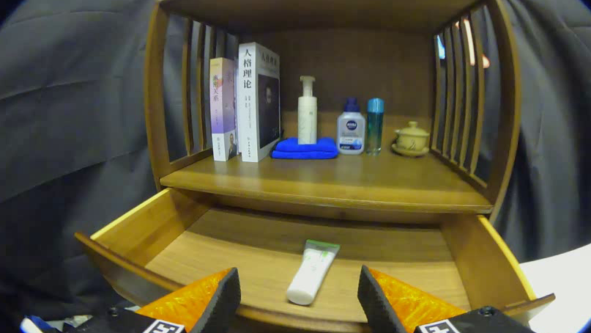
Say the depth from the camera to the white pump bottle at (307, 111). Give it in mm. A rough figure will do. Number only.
519
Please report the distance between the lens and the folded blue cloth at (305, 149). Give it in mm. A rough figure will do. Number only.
485
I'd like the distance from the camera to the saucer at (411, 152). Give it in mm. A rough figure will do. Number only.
494
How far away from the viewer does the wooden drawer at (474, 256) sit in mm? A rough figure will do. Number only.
231
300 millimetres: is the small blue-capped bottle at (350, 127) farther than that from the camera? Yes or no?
Yes.
